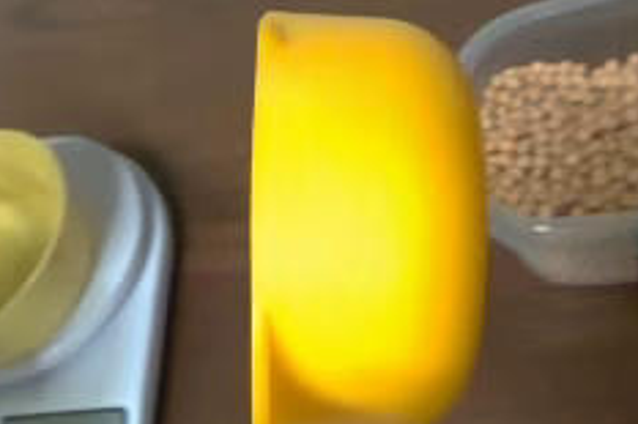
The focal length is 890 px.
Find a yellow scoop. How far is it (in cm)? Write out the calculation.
Location: (368, 176)
Endpoints: (253, 272), (486, 272)
Apparent size = 486 - 253 = 233 px
Real size ≈ 2.7 cm
Distance from the camera = focal length · real size / apparent size = 890 · 2.7 / 233 = 10.3 cm
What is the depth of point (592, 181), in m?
0.335
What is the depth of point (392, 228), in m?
0.097
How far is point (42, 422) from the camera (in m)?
0.411
